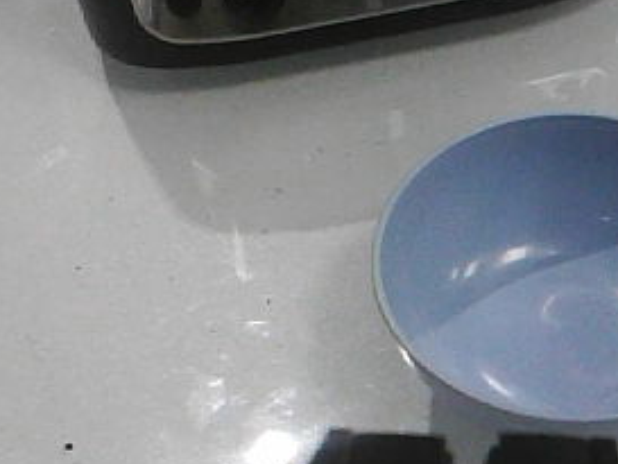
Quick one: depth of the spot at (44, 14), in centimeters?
Estimated at 58.1 centimeters.
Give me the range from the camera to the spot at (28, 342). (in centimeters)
It's 44.6 centimeters away.
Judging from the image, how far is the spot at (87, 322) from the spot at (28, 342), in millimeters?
I get 22 millimeters.
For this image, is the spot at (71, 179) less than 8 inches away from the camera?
No
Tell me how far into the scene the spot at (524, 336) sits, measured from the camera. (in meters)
Depth: 0.408 meters.
